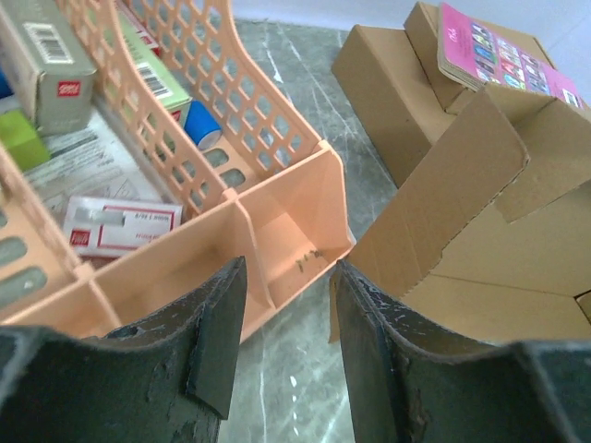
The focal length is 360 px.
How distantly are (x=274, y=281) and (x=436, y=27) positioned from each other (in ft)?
1.053

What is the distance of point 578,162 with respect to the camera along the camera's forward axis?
0.627ft

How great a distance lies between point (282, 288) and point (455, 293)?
0.176 meters

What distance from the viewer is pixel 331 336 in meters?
0.270

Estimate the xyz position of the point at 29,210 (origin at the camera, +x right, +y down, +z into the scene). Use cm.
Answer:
(-14.6, -0.7, 19.6)

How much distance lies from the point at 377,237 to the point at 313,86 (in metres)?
0.245

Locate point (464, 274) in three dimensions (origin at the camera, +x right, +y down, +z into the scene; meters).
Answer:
(0.164, 0.049, 0.345)

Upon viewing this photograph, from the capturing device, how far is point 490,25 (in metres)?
0.436

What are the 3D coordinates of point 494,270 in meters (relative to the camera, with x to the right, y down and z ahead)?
(0.191, 0.045, 0.343)

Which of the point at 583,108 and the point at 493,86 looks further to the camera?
the point at 583,108

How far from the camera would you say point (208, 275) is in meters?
0.239

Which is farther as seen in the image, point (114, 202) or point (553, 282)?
point (553, 282)

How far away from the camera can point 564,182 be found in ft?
0.653

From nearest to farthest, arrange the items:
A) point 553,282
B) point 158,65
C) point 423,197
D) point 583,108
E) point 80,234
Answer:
1. point 423,197
2. point 80,234
3. point 158,65
4. point 553,282
5. point 583,108

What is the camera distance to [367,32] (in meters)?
0.385

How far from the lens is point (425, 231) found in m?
0.188

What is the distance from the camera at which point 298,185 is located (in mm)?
264

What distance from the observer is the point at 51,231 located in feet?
0.531

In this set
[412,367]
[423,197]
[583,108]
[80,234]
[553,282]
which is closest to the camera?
[412,367]

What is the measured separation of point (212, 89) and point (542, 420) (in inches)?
12.21

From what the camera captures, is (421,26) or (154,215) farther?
(421,26)

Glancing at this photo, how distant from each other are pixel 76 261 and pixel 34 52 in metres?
0.142

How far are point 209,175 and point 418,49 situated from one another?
0.317 m
